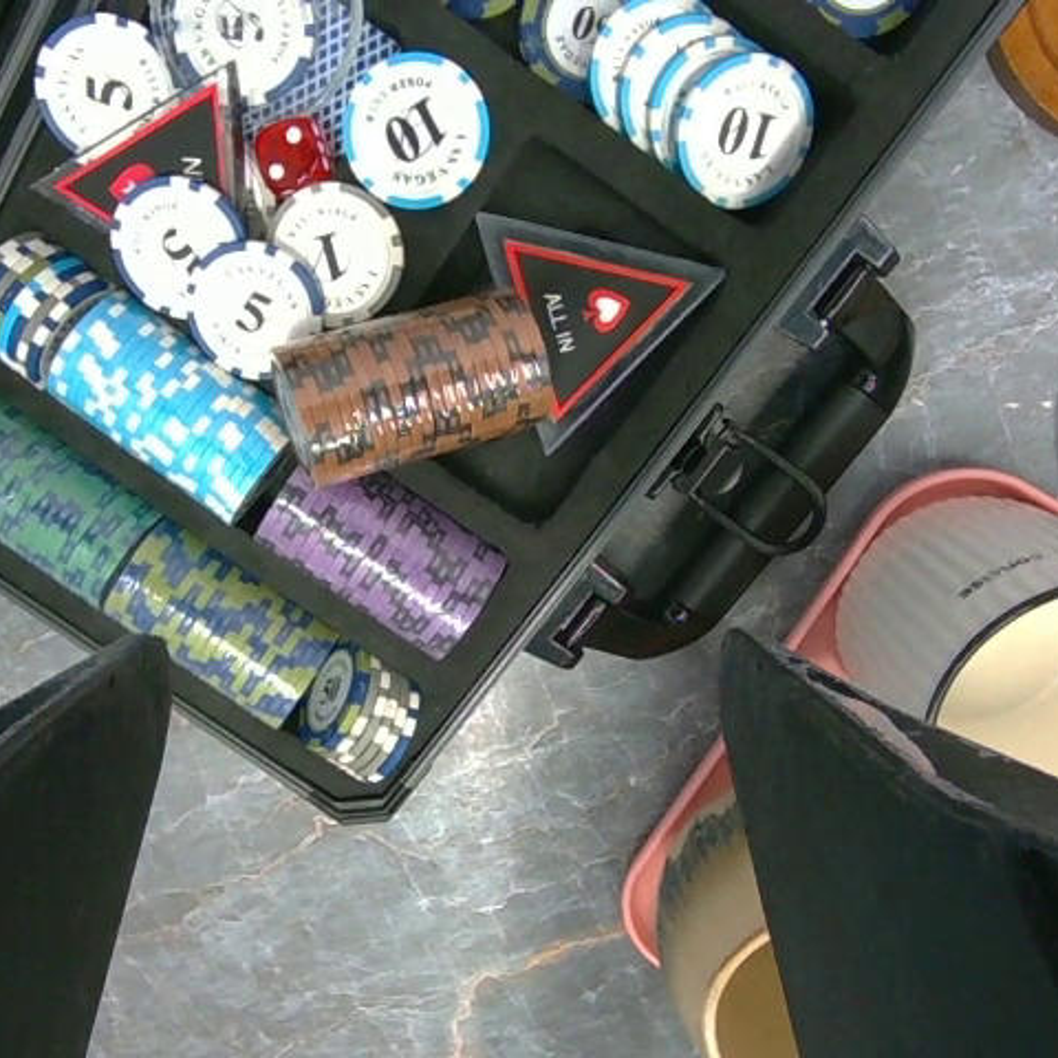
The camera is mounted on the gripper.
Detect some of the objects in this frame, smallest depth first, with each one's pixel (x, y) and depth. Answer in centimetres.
- brown poker chip stack: [428, 382]; 24.7 cm
- white poker chip: [682, 71]; 25.6 cm
- white poker chip: [417, 128]; 25.6 cm
- white poker chip: [743, 126]; 25.8 cm
- red die: [294, 153]; 26.0 cm
- white poker chip: [98, 73]; 26.2 cm
- white poker chip: [166, 225]; 26.5 cm
- white poker chip: [353, 247]; 26.7 cm
- white poker chip: [250, 298]; 26.9 cm
- blue poker chip stack: [122, 369]; 27.0 cm
- purple poker chip stack: [384, 549]; 27.7 cm

